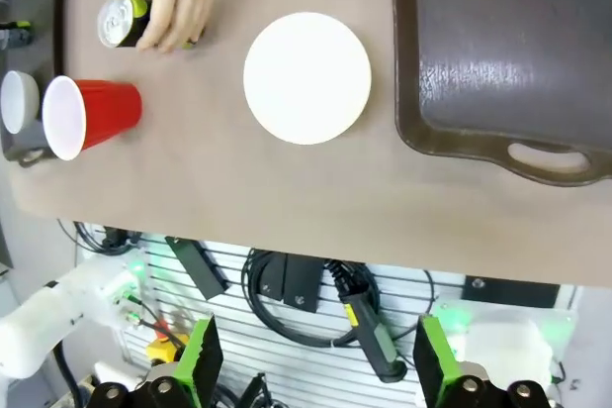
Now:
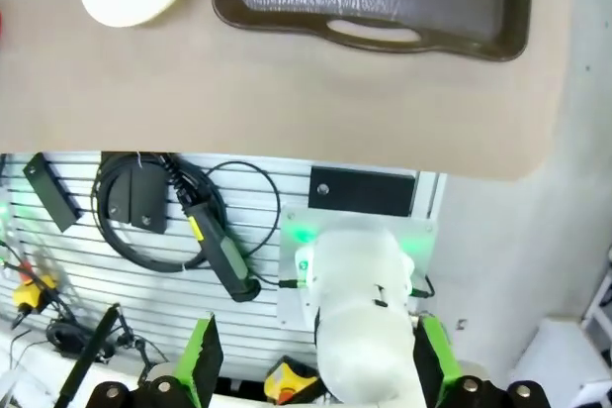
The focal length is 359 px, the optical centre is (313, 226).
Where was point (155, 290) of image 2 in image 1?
[299, 360]
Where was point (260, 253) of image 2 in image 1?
[409, 336]
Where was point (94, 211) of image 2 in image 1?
[244, 285]
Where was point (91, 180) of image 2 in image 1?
[243, 256]
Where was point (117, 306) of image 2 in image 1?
[261, 374]
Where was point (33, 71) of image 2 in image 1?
[189, 162]
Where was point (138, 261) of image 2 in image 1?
[285, 334]
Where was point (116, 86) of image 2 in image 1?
[288, 192]
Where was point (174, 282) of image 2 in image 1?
[320, 356]
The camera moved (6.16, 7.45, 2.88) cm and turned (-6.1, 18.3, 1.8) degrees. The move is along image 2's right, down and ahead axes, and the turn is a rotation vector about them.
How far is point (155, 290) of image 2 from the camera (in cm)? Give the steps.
Same point in image 1: (299, 360)
Lens distortion: too large to triangulate
Depth: about 62.5 cm
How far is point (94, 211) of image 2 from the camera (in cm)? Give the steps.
Same point in image 1: (244, 285)
Lens distortion: too large to triangulate
Depth: about 53.6 cm
